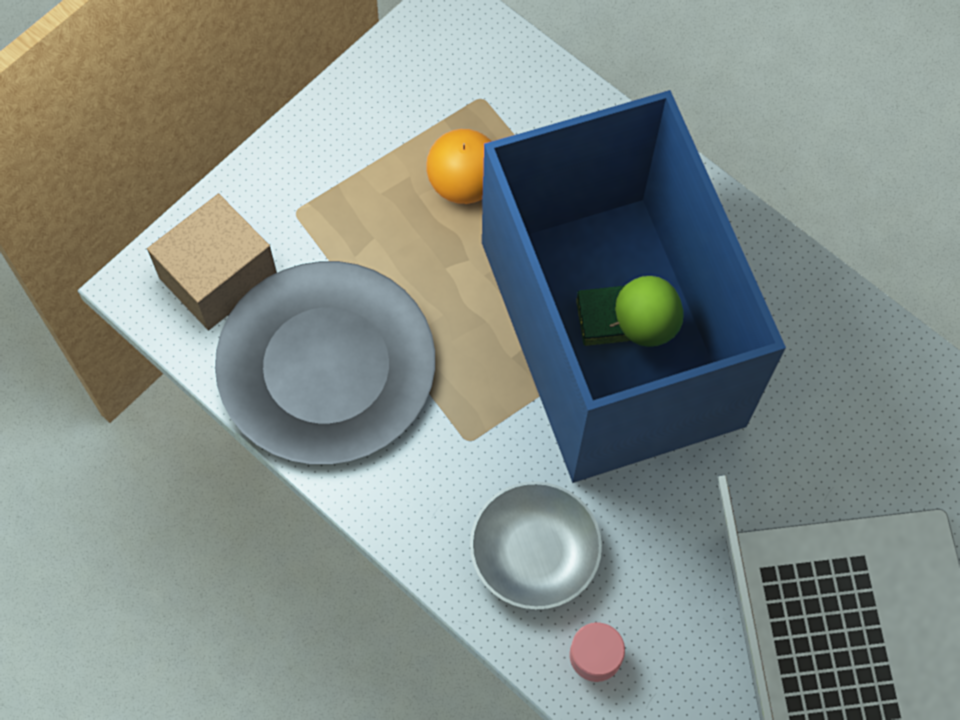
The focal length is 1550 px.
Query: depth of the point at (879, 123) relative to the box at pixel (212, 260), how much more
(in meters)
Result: I'd say 0.95 meters.
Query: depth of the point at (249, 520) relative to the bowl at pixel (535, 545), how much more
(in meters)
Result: I'd say 0.72 meters.
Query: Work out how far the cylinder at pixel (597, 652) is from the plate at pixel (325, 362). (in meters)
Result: 0.43 meters
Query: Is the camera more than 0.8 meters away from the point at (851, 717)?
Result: yes
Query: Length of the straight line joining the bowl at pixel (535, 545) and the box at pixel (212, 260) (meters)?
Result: My estimate is 0.46 meters.
